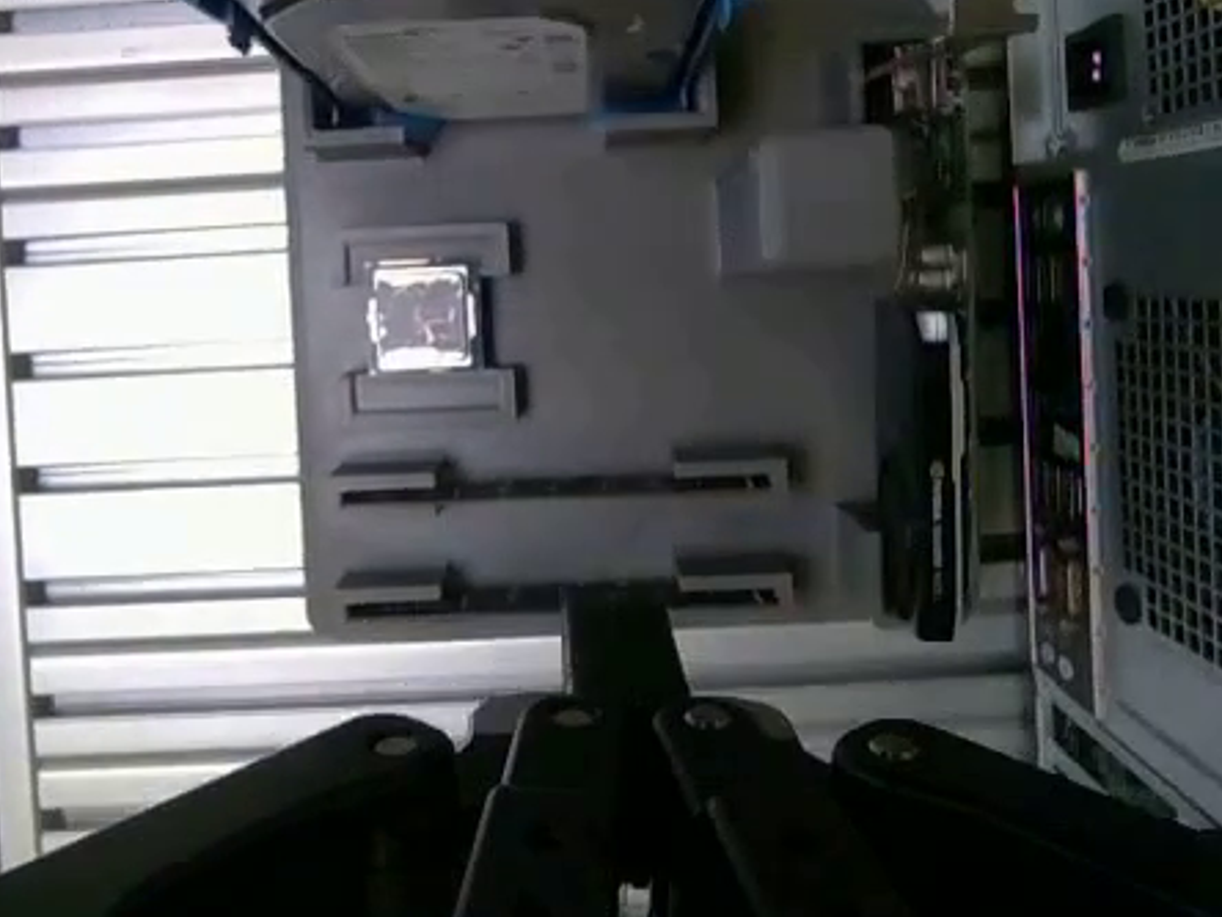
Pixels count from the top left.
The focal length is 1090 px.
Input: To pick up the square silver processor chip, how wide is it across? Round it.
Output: Something like 3cm.
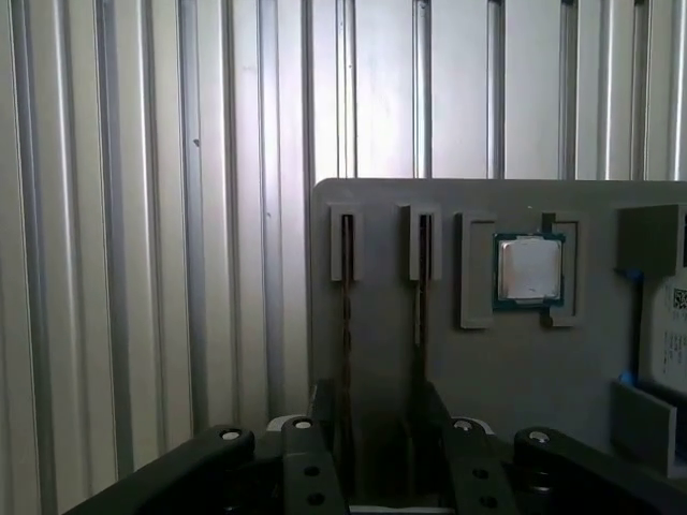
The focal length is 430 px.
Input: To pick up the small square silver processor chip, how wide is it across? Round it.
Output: Something like 3cm.
